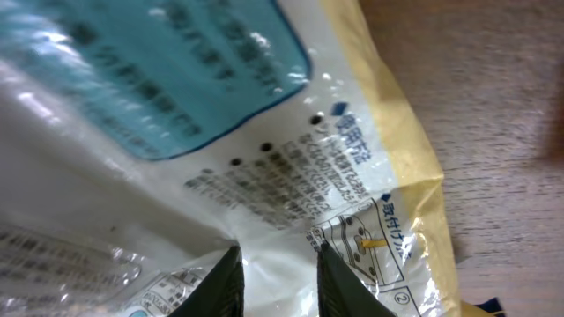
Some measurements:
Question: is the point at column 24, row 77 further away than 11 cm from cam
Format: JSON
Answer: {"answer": false}

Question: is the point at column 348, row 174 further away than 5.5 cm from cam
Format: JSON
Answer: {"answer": true}

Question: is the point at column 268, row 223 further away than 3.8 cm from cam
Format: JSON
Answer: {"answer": true}

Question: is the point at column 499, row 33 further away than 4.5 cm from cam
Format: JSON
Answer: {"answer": true}

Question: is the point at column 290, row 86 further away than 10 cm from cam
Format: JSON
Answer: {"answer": false}

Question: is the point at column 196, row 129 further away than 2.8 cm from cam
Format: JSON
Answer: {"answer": true}

